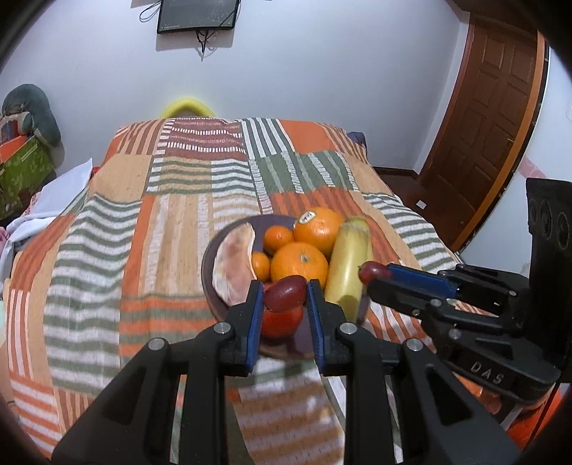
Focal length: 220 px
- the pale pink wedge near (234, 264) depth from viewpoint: 20.5 cm.
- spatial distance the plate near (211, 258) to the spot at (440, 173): 220.4 cm.
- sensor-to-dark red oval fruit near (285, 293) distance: 11.7 cm.
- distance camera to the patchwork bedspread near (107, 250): 21.3 cm.
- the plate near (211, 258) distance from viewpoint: 22.7 cm.
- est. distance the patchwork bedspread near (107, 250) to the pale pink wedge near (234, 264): 18.3 cm.
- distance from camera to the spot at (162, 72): 79.7 cm.
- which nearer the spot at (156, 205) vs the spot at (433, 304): The spot at (433, 304).
